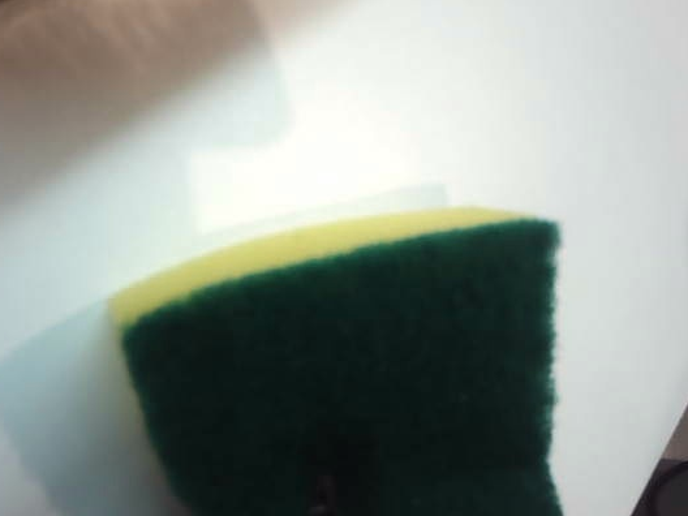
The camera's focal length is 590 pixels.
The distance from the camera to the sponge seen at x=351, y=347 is 11.6 cm.
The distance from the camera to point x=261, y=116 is 10.5 cm.
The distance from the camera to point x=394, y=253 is 12.0 cm.
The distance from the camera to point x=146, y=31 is 9.6 cm.
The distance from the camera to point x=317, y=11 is 11.2 cm.
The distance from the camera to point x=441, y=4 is 12.8 cm.
